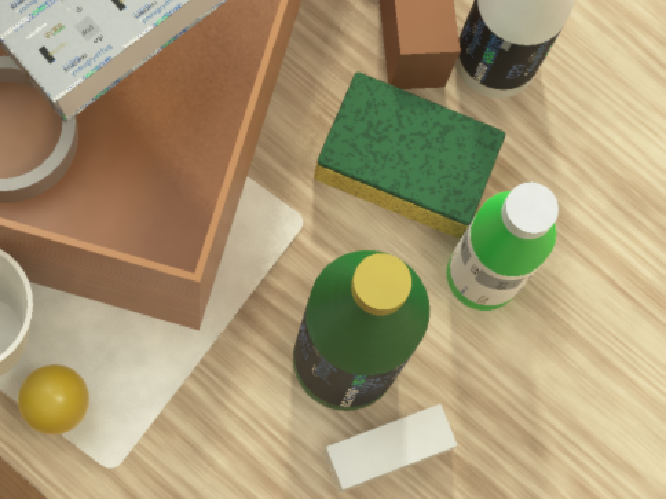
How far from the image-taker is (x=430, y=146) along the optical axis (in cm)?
93.3

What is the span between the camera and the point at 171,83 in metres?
0.963

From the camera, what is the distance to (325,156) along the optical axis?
3.033ft

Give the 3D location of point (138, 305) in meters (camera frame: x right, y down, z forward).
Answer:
(-0.122, 0.035, 0.900)

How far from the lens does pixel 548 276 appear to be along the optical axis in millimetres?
953

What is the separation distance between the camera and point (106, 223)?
93.1cm

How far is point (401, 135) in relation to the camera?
3.061 feet

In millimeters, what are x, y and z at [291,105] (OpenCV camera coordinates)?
(-28, -98, 971)

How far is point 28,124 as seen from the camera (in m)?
0.945

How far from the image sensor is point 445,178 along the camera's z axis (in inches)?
36.52

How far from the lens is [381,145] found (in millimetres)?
930

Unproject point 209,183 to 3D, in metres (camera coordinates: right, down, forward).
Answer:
(-0.081, -0.043, 0.945)
